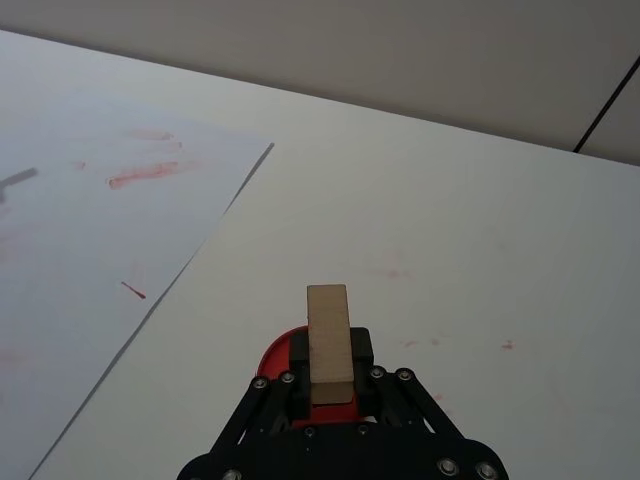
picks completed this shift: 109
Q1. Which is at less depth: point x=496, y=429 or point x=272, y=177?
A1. point x=496, y=429

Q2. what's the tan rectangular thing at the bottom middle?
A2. It looks like a plain wooden block.

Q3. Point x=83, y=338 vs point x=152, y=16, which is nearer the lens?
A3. point x=83, y=338

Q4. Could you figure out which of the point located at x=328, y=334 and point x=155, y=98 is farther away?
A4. point x=155, y=98

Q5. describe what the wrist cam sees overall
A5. A black gripper at the bottom of the view is holding a piece over a white tabletop, with something round and red behind the jaws. A white sheet with reddish smears lies on the left, and there are a few faint red marks on the table too. A plain pale surface fills the area past the table edge.

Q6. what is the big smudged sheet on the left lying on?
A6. the white tabletop

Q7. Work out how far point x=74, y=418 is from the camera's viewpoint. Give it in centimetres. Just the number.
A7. 20.0

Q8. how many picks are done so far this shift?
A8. 109 picks

